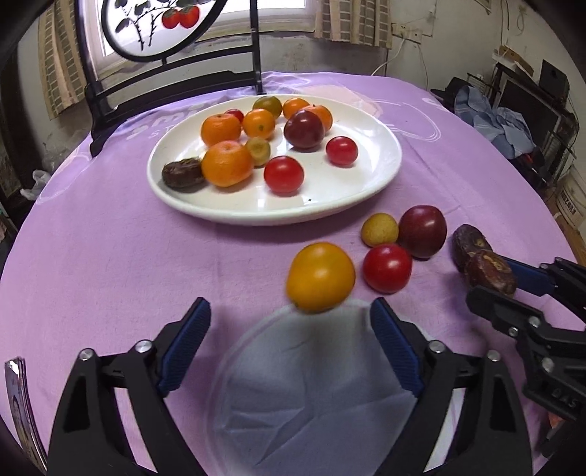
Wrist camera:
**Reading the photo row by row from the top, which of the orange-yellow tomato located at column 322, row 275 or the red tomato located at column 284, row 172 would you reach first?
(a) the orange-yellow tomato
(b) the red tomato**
b

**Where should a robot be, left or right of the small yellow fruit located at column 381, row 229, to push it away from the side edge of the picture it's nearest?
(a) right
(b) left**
a

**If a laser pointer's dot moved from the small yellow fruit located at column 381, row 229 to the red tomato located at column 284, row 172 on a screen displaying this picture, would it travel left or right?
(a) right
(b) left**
b

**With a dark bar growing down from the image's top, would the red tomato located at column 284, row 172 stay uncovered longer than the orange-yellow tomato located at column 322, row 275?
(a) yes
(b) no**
b

